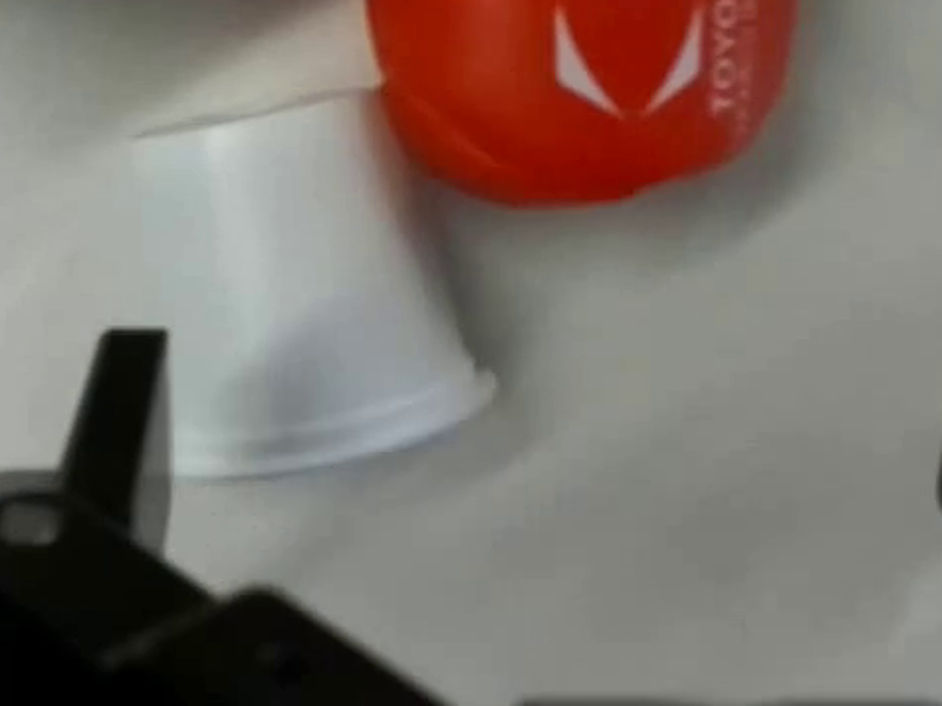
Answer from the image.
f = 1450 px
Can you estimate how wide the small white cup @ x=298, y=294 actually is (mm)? That'd be about 42 millimeters.
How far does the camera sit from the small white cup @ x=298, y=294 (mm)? The depth is 211 millimeters.
